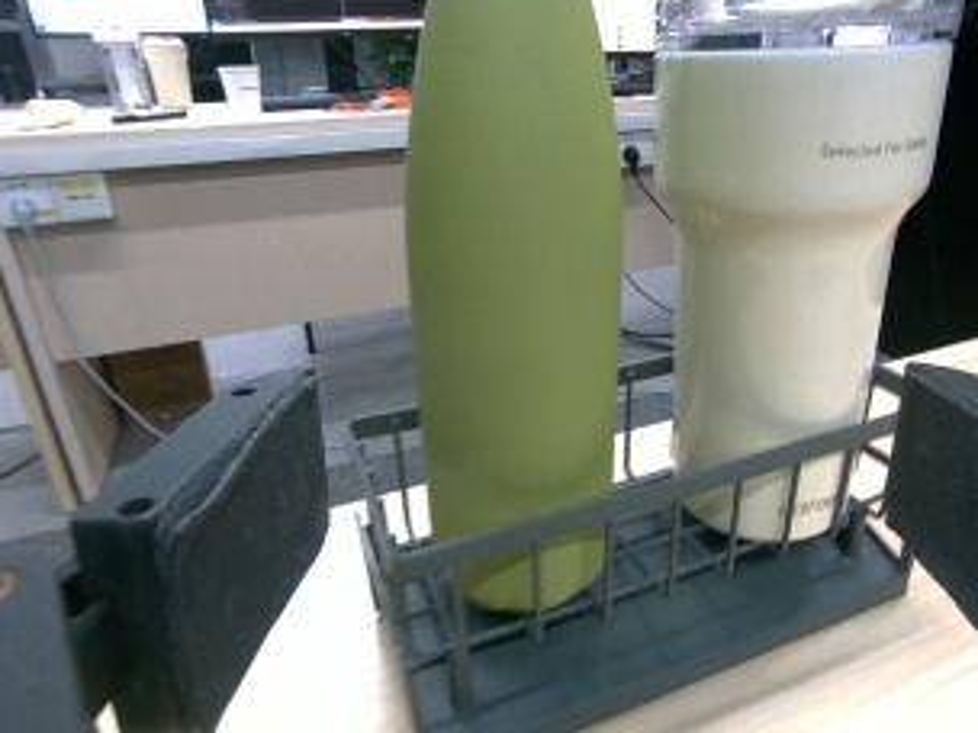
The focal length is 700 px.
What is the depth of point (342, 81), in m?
1.820
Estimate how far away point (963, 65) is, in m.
1.290
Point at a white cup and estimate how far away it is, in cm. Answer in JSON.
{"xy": [239, 75], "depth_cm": 131.6}
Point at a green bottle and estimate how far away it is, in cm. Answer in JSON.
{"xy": [513, 165], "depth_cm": 18.4}
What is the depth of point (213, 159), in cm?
127.4
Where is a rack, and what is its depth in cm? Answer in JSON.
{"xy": [702, 596], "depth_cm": 30.2}
